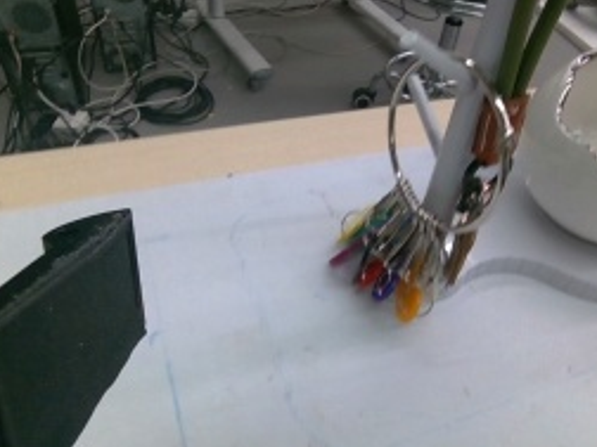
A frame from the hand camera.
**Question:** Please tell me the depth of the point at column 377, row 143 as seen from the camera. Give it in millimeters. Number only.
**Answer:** 442

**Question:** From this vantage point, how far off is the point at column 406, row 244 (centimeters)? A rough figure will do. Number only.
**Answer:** 28

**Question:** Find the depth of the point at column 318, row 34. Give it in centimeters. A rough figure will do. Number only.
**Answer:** 187

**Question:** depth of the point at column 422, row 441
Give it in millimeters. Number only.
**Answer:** 252

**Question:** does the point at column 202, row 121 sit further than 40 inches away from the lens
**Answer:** yes

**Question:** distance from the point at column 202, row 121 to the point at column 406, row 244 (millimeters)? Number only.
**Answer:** 1265

